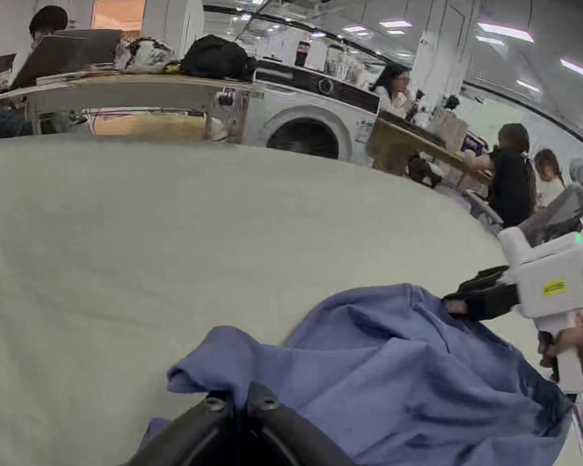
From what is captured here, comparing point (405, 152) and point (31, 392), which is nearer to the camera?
point (31, 392)

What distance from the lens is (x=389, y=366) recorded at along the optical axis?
17.6 cm

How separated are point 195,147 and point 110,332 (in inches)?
22.30

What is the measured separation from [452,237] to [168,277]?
68.1 centimetres

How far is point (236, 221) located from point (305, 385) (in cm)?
25.8

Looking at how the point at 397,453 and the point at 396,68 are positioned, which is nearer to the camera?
the point at 397,453

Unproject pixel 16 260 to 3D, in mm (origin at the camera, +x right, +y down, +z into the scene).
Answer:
(-296, 18, 175)

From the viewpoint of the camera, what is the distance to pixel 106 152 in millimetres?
476

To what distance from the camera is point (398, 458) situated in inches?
5.37

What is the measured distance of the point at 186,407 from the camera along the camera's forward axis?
0.143m

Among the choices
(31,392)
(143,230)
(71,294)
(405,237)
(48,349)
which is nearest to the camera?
(31,392)

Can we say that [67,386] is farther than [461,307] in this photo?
No

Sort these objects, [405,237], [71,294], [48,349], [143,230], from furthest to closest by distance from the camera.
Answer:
[405,237]
[143,230]
[71,294]
[48,349]

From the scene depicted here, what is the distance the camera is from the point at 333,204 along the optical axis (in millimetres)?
525

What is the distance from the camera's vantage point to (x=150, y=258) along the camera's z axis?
0.251 m

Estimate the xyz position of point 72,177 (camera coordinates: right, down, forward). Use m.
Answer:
(-0.377, -0.116, 0.348)

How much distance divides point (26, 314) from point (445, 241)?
0.757 metres

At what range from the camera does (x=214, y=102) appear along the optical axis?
3.114 feet

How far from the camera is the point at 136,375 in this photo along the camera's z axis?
0.147m

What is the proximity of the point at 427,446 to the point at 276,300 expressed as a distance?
199 mm

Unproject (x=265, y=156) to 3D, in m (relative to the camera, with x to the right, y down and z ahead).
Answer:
(-0.064, -0.209, 0.695)

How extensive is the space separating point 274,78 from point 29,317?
106.5 centimetres

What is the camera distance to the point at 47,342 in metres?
0.131
